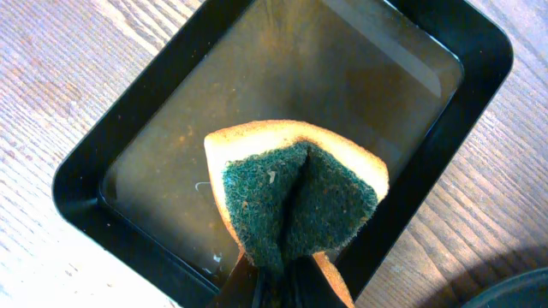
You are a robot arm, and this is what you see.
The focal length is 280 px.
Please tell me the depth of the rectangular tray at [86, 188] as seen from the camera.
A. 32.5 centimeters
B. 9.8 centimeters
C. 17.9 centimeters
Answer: C.
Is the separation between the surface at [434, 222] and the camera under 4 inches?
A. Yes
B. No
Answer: B.
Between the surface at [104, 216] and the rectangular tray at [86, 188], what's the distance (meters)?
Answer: 0.022 meters.
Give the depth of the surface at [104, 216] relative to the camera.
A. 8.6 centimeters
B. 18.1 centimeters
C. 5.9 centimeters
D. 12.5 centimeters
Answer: B.
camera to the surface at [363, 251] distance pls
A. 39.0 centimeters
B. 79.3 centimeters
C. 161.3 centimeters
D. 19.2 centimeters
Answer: D.
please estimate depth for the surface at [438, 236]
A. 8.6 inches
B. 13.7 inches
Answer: A.
